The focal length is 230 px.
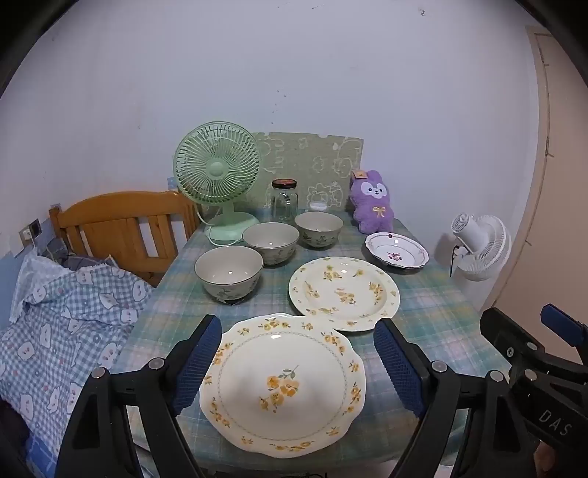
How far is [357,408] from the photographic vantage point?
0.695 ft

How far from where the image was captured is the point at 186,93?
0.531 metres

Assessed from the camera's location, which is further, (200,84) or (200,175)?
(200,84)

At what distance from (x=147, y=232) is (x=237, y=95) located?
62.6cm

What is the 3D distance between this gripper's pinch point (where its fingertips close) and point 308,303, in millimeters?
243

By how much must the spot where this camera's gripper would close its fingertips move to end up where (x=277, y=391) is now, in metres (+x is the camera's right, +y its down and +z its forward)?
(-0.025, 0.140, 0.126)

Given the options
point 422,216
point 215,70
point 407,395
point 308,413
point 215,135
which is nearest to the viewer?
point 407,395

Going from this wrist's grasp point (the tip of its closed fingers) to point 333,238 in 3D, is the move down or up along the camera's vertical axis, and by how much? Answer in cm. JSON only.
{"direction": "up", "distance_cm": 7.8}

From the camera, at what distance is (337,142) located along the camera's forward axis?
26.20 inches

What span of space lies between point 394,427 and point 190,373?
0.277m

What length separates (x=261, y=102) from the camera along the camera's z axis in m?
0.581

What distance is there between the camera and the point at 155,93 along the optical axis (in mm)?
506

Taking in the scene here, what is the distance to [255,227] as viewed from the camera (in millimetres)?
528

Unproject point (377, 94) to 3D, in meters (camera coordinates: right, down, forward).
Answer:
(0.267, -0.531, 0.567)

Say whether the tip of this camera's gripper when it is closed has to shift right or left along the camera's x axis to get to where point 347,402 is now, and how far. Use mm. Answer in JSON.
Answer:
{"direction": "right", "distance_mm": 62}

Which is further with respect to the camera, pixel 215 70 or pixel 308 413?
pixel 215 70

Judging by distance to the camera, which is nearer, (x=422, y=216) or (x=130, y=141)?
(x=130, y=141)

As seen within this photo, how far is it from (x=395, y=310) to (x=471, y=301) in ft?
4.135

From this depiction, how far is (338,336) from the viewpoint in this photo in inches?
12.05

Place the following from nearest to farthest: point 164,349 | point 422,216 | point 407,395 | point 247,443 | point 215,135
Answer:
point 407,395, point 247,443, point 164,349, point 215,135, point 422,216

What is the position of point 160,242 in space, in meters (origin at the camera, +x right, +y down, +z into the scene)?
(-0.545, -0.055, 0.791)

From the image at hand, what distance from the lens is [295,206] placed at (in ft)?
2.093

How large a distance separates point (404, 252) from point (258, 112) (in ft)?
1.986

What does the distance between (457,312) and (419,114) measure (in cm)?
66.4

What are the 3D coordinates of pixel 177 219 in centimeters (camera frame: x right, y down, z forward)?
(-44.8, -14.1, 76.2)

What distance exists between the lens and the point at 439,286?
456 mm

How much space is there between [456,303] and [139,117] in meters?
1.100
